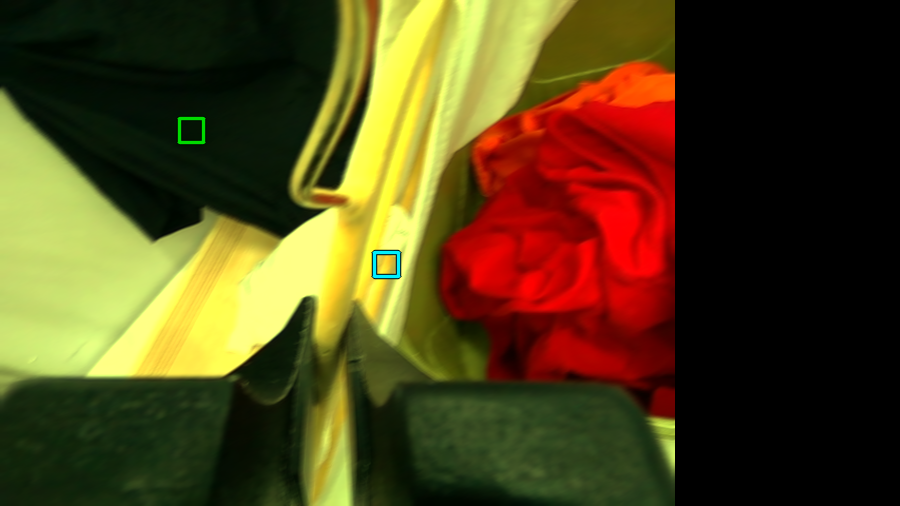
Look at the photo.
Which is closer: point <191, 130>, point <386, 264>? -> Point <386, 264> is nearer.
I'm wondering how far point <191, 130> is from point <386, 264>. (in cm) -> Around 39.1cm, point to point.
